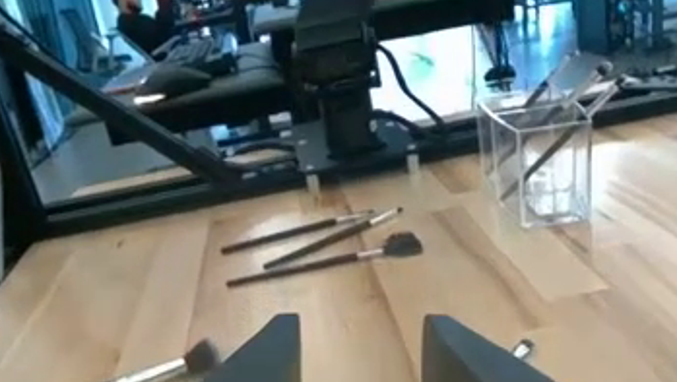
depth of the point at column 6, row 117
In centimetres, please. 61.8
depth of the point at column 278, row 94
In centimetres, please. 98.2
depth of the point at column 66, row 214
In centimetres, please. 66.4
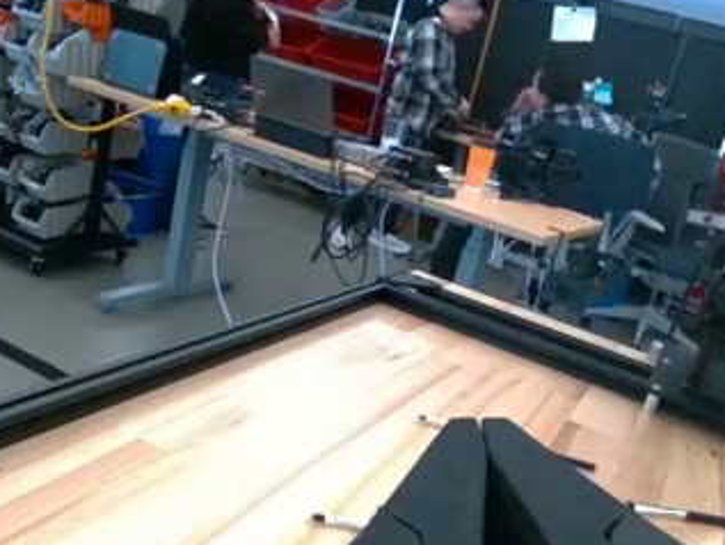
depth of the point at column 53, row 207
In centimetres, please. 294.2
depth of the point at column 595, row 427
In centimetres, please. 63.0
depth of the point at column 579, row 140
In centimetres, please. 262.9
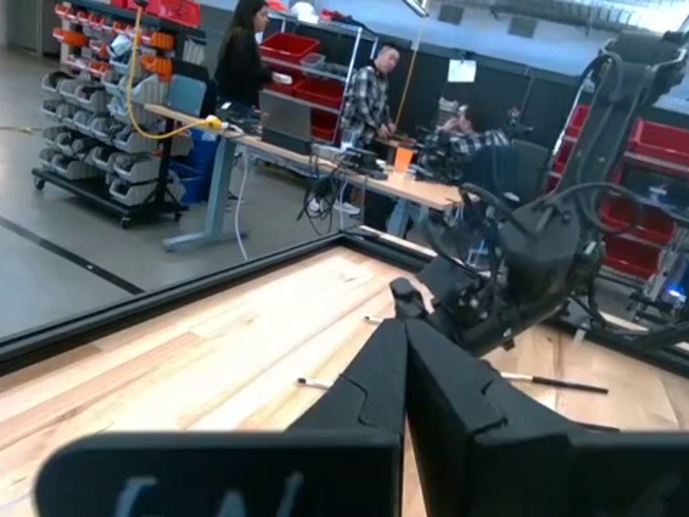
depth of the point at column 645, row 471
In centimetres, please. 3.3
depth of the point at column 572, row 404
In centimetres, please. 49.5
depth of the point at column 92, row 296
In centimetres, please. 210.4
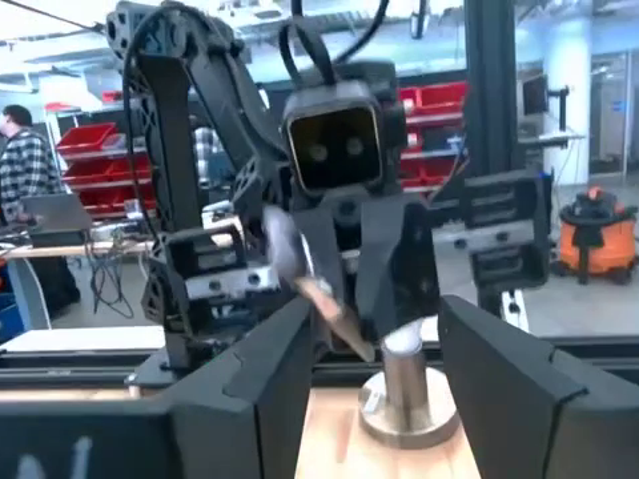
depth of the point at column 561, row 375
In centimetres, please. 6.3
depth of the point at column 164, row 24
In centimetres, please. 37.8
depth of the point at column 73, row 204
In centimetres, please. 217.2
